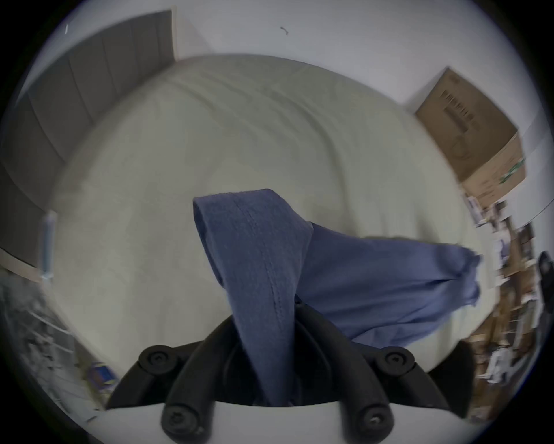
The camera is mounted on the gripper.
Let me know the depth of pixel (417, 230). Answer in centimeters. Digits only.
23
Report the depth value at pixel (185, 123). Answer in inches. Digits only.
10
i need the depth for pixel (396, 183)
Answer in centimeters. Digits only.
27
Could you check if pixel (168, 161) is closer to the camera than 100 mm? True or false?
false
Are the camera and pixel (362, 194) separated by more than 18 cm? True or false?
true
